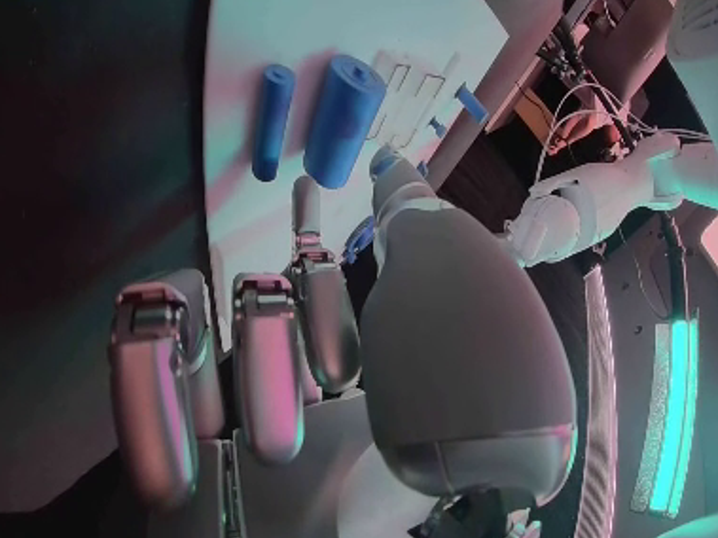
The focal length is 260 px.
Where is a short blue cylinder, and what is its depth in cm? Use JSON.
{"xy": [351, 95], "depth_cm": 11.8}
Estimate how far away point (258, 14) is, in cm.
8.0
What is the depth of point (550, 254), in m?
0.325
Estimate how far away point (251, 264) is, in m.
0.210
